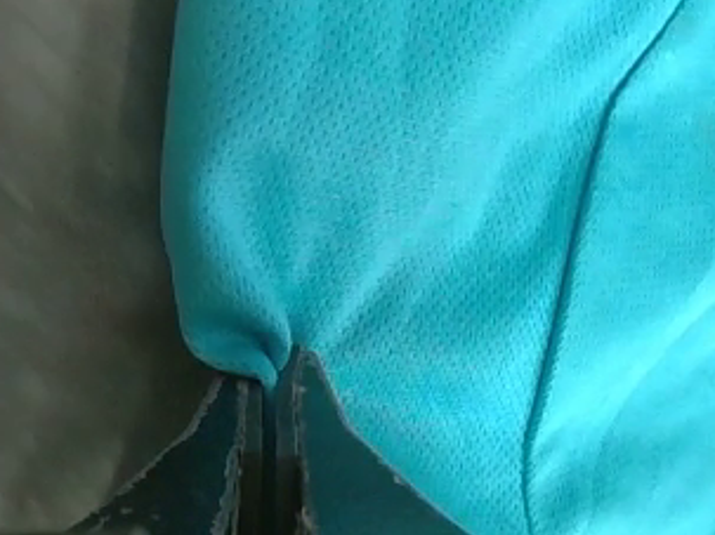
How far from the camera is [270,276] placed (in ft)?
0.450

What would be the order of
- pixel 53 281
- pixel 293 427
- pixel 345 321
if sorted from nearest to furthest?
pixel 293 427
pixel 53 281
pixel 345 321

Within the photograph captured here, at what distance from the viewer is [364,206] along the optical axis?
146 millimetres

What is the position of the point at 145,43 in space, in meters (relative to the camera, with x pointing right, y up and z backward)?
(-0.029, 0.031, -0.125)

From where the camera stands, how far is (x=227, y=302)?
0.440 feet

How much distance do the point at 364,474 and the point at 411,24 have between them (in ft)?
0.254

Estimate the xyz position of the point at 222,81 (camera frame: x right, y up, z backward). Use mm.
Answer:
(-19, 26, -127)

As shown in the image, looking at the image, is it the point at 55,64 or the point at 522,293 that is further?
the point at 522,293

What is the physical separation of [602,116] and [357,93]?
58 millimetres

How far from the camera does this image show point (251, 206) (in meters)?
0.133

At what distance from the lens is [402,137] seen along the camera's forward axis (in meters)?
0.147

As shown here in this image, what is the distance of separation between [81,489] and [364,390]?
0.160 ft

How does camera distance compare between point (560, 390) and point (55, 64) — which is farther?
point (560, 390)

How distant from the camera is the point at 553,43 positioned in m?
0.162

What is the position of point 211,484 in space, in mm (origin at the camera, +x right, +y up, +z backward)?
(-14, -21, -90)

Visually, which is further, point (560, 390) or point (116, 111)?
point (560, 390)

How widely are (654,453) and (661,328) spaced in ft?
0.105

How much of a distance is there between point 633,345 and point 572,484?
0.032 metres

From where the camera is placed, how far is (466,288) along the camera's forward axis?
0.165 m

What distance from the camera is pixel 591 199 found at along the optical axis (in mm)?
179

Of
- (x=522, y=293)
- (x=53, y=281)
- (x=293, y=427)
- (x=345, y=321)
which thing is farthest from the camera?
(x=522, y=293)

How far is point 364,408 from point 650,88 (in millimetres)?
83

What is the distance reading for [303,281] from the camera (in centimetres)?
14.2
